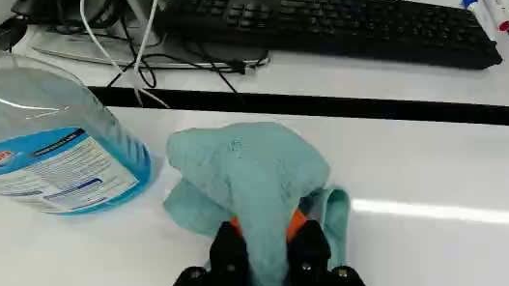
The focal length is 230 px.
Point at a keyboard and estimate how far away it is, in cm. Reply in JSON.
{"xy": [336, 21], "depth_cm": 30.3}
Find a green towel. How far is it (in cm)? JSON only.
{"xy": [247, 160], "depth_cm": 12.9}
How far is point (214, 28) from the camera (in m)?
0.30
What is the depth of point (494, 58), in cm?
28.6
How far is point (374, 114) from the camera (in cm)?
29.2
